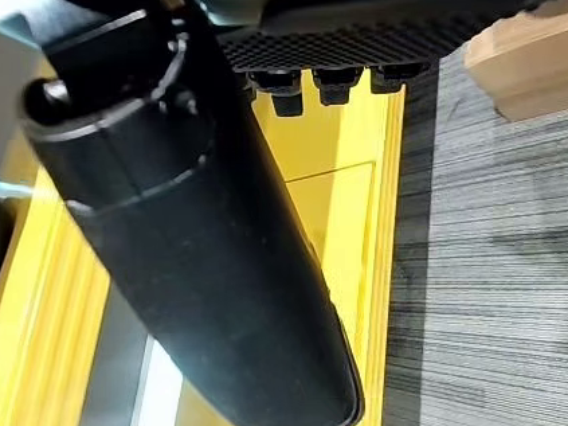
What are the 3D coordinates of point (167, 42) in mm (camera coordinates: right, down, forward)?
(-18, -26, 62)

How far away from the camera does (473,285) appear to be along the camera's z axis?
64.3cm

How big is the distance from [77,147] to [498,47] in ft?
1.918

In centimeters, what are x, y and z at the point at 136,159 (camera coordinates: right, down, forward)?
(-2.3, -0.9, 6.5)

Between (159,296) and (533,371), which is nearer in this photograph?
(159,296)

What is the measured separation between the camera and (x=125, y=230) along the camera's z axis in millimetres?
72

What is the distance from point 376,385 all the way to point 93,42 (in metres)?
0.590

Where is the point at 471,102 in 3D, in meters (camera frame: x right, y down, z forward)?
(0.342, -0.203, 0.734)

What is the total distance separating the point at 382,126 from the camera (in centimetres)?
63.8

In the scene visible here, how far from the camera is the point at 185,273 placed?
0.251 ft

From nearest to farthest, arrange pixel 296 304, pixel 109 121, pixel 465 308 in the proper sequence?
pixel 109 121, pixel 296 304, pixel 465 308

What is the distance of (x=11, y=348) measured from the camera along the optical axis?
324 mm

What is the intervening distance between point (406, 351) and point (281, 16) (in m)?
0.719

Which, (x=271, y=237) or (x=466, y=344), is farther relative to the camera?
(x=466, y=344)

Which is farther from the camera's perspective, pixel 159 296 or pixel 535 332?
pixel 535 332

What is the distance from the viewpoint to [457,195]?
0.706 m

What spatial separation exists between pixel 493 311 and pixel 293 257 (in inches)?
24.82

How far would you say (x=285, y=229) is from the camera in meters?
0.084

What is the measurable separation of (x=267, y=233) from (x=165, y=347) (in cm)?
3.4

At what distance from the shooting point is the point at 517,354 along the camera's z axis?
0.573 metres

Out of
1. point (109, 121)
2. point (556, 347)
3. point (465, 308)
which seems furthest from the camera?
point (465, 308)

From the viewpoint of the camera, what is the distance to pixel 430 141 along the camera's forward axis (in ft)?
2.548

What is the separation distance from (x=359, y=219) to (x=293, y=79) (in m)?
0.503
